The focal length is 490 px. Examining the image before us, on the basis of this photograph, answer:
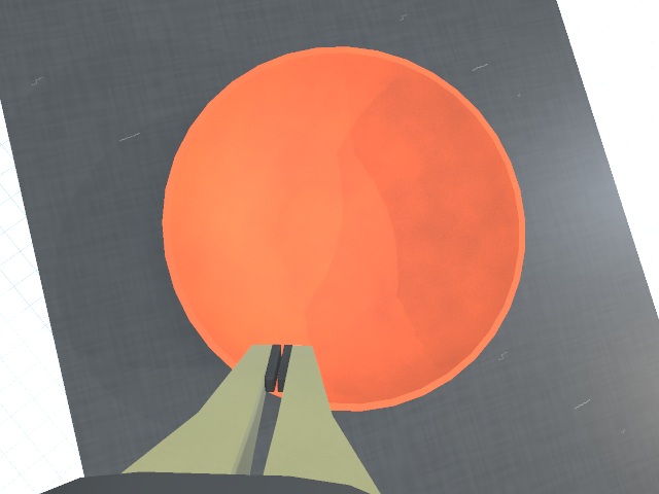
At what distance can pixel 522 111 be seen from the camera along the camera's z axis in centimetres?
28.8

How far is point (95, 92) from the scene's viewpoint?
25.2cm

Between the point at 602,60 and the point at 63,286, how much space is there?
12.97 inches

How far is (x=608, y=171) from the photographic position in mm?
291

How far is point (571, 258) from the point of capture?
0.922 feet

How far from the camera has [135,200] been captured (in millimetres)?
249

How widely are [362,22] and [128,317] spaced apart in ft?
0.67

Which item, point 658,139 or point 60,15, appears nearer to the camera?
point 60,15

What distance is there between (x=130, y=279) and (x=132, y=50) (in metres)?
0.12

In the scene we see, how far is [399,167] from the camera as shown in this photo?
10.38 inches

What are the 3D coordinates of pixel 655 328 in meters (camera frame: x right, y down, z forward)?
(0.187, 0.047, 0.284)

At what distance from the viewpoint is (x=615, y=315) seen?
0.28 m

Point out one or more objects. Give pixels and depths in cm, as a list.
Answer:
- bowl (346, 222): 25.9 cm

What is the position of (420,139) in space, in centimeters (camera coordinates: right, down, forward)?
(4.7, -5.6, 25.5)

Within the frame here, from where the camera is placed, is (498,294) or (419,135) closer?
(498,294)

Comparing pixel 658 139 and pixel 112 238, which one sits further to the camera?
pixel 658 139

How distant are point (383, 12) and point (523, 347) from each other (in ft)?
0.67

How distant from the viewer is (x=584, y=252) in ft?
0.93
